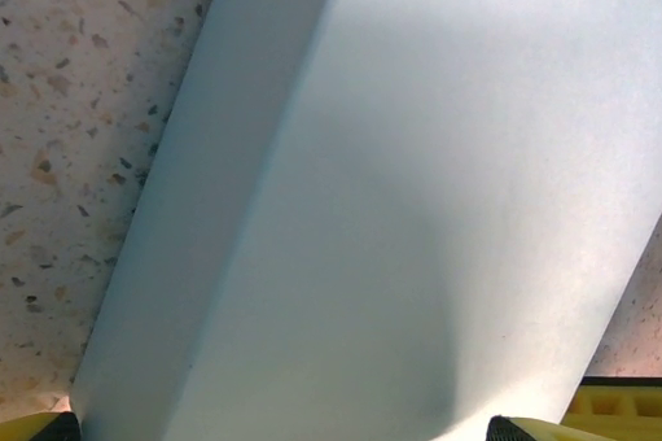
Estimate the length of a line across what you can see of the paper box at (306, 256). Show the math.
Real span ≈ 11.0 cm
Edges: (119, 256), (640, 256)
Apparent span = 640 − 119 = 521 px
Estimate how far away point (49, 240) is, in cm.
9.2
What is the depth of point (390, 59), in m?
0.067
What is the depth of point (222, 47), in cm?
8.2
